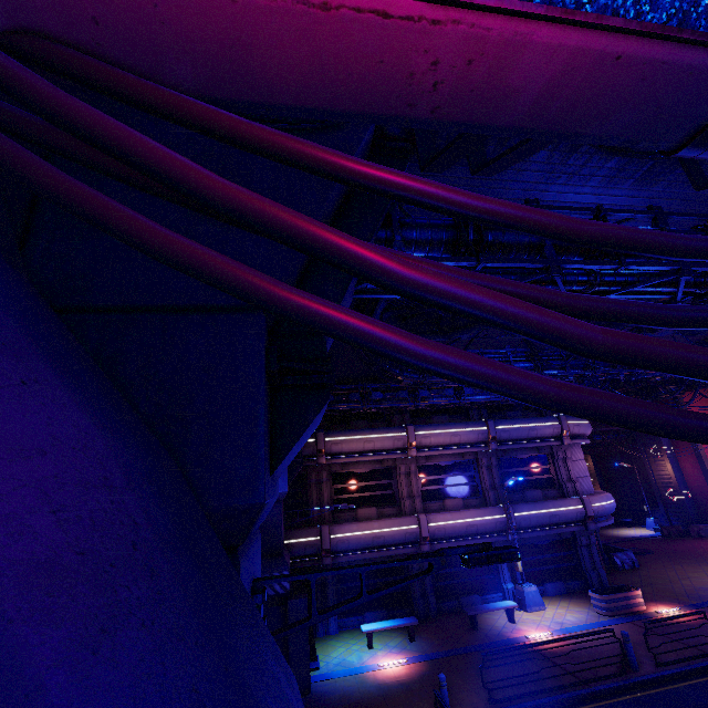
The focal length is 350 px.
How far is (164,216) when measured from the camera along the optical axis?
368cm

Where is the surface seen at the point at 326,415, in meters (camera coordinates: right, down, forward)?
(-1.58, 3.58, 20.66)

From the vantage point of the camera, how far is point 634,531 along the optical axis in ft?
109

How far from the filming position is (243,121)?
4.55 feet

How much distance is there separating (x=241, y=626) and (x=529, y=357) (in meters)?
15.8

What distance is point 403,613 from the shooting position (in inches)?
696

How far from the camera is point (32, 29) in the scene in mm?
1363

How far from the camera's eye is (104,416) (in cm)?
168

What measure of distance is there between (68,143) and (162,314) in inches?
81.7

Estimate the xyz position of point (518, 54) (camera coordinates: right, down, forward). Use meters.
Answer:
(0.74, -1.35, 1.60)

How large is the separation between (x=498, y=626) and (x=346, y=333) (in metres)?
20.2

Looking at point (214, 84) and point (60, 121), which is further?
point (214, 84)

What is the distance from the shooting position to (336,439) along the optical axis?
19109mm

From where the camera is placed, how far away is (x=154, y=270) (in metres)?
3.45

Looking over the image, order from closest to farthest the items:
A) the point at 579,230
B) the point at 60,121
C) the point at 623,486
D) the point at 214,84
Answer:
the point at 60,121 < the point at 579,230 < the point at 214,84 < the point at 623,486

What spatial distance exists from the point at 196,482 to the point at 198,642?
1779 mm

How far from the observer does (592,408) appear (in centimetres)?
120

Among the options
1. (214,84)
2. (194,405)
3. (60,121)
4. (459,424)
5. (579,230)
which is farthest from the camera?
(459,424)

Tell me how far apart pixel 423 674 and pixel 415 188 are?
16.6 metres

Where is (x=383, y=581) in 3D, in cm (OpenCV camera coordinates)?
(150, 1167, 1817)

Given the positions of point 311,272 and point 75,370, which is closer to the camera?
point 75,370

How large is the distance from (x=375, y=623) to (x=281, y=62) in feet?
63.1

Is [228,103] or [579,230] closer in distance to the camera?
[579,230]
